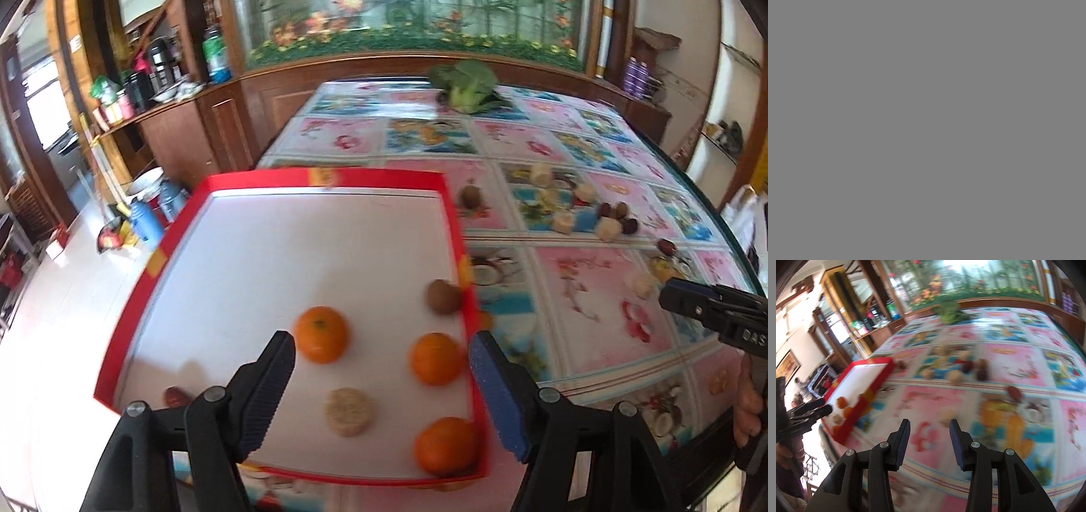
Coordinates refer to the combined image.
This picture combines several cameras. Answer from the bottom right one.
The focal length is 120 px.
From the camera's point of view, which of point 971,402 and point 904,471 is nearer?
point 904,471

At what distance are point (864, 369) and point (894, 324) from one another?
1.274 m

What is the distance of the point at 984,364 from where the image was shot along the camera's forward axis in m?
0.186

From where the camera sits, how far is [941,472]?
0.115m

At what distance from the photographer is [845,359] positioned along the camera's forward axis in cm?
292.8

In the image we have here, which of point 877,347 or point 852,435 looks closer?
point 852,435

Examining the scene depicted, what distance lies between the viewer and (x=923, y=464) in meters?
0.128

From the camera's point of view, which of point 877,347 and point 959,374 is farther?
point 877,347

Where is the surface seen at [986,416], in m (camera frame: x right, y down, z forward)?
(0.076, 0.033, 0.144)

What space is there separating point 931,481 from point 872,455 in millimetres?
89

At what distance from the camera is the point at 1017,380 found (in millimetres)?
157

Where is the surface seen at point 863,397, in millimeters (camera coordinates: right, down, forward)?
(-146, 14, 237)

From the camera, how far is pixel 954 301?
1.186ft

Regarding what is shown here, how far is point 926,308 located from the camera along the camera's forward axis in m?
1.145

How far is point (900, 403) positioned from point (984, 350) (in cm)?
20.9

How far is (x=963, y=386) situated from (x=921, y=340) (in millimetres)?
276

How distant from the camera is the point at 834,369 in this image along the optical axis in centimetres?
331.1
